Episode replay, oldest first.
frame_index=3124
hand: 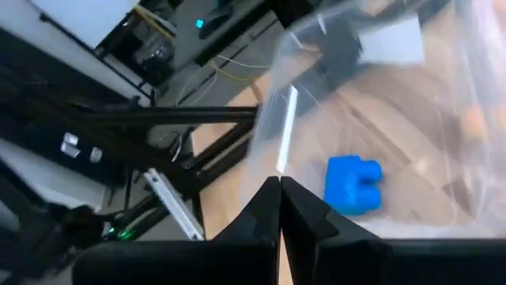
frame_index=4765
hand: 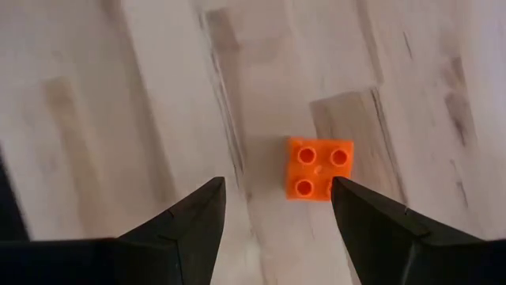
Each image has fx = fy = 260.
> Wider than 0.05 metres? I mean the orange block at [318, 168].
No.
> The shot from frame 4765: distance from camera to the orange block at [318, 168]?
0.130 metres.
